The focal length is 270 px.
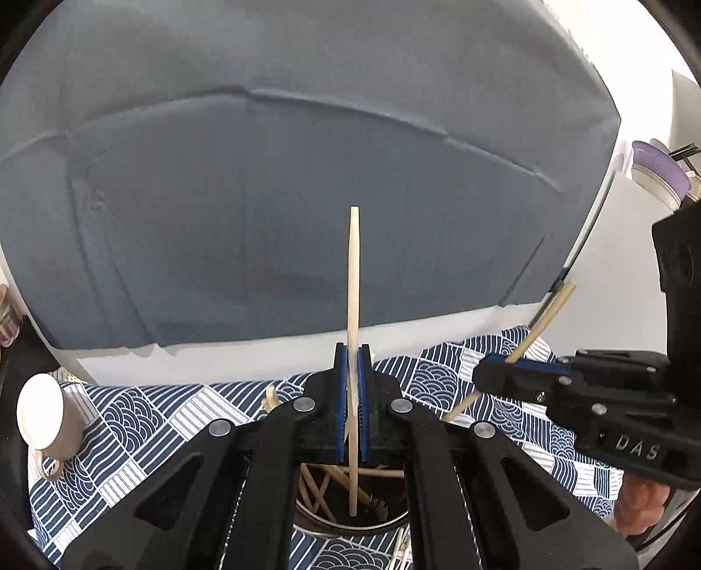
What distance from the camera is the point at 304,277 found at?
0.322m

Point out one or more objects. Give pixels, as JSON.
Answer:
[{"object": "pale wooden chopstick", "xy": [353, 281]}, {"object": "beige mug", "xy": [44, 417]}, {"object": "metal holder cup", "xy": [351, 524]}]

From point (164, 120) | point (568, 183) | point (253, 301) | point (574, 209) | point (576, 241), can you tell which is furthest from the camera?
point (576, 241)

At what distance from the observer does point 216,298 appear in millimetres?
295

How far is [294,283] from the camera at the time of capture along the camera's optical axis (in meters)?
0.322

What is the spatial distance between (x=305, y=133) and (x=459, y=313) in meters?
0.448

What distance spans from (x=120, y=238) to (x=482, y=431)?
32.0 centimetres

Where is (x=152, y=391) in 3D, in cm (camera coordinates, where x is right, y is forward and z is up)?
(-25.2, 25.7, -13.5)

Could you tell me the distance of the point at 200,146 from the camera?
18.3 centimetres

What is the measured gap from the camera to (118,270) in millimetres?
219

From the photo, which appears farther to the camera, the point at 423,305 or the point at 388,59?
the point at 423,305

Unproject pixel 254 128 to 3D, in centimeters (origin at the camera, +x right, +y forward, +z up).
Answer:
(-8.1, 19.2, 13.5)

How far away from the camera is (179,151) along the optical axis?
0.178 meters

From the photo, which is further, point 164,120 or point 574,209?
point 574,209

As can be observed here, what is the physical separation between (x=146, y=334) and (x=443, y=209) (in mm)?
431

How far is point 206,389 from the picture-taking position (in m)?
0.290

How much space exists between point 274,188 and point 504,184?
0.316 metres

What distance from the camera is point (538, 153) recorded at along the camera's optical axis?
30.6 cm
